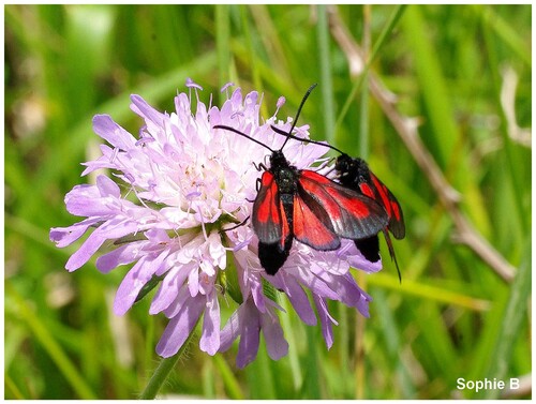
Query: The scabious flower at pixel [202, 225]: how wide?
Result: About 4 centimeters, judging by the image.
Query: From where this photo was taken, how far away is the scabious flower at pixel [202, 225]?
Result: I'd say 13 centimeters.
